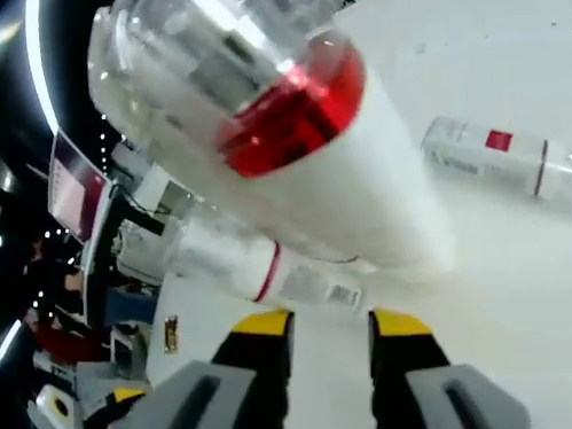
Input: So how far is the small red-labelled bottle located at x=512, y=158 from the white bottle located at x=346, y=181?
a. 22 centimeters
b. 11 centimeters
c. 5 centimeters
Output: b. 11 centimeters
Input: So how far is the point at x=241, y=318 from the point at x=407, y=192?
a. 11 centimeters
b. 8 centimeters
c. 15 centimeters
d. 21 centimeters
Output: d. 21 centimeters
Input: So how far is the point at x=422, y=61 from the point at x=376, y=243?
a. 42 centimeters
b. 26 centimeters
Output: b. 26 centimeters
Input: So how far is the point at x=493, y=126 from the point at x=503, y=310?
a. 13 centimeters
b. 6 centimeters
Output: a. 13 centimeters
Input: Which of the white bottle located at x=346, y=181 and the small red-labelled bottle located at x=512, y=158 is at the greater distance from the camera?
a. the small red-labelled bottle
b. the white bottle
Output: a. the small red-labelled bottle
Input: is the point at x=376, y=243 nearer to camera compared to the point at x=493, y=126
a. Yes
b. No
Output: a. Yes
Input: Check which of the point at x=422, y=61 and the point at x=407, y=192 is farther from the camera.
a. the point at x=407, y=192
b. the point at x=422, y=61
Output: b. the point at x=422, y=61
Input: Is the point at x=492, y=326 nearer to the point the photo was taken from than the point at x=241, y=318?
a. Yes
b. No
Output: a. Yes
